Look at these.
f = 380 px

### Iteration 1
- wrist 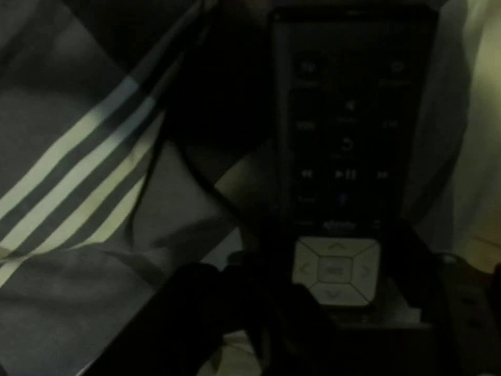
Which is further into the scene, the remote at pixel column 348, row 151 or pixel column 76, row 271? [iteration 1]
pixel column 76, row 271
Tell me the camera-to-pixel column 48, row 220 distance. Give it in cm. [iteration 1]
about 14.8 cm

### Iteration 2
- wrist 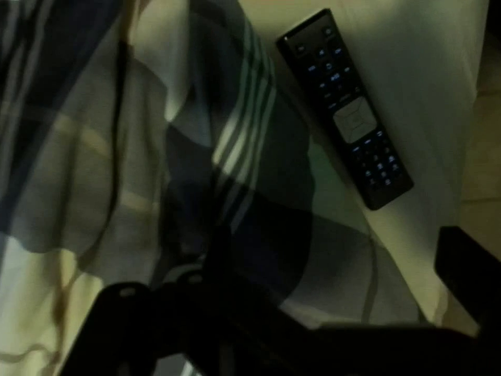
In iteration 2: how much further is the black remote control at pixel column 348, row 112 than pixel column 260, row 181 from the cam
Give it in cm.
about 7.8 cm
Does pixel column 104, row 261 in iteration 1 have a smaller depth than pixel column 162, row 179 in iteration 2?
yes
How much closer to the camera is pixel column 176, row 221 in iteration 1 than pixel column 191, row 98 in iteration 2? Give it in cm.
5.4 cm
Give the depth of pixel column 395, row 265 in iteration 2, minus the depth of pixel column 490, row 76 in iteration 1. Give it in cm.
11.3 cm
